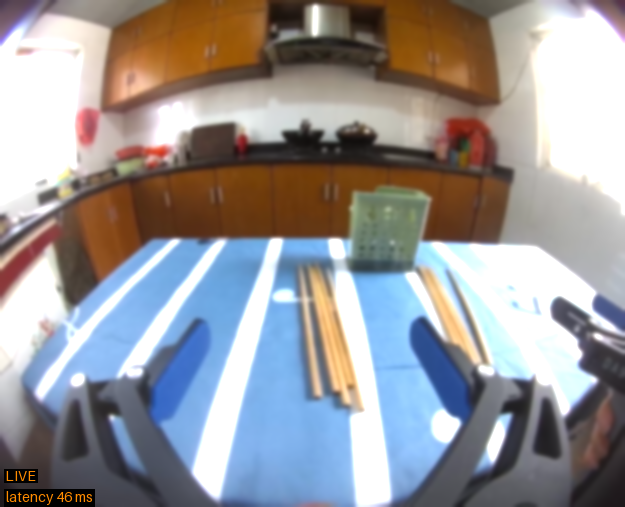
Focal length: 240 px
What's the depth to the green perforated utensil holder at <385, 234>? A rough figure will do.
40 cm.
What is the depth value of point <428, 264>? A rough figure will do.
46 cm.
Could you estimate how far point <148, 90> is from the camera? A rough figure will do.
128 cm.
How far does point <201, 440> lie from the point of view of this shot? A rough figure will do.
15 cm.
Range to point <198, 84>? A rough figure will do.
150 cm.
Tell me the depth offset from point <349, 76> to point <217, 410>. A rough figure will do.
-145 cm.
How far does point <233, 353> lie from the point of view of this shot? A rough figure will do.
25 cm.
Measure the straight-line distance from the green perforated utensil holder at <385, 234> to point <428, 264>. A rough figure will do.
14 cm.
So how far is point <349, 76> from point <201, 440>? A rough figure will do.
230 cm.
